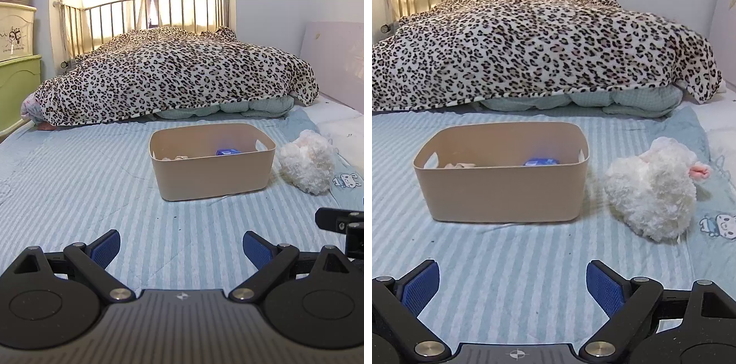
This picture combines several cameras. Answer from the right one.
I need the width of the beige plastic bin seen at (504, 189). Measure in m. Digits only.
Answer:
0.274
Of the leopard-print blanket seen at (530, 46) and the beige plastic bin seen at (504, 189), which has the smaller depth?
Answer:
beige plastic bin
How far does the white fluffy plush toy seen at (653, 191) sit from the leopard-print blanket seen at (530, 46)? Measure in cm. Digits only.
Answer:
62.4
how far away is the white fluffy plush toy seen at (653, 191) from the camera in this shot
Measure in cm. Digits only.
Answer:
41.5
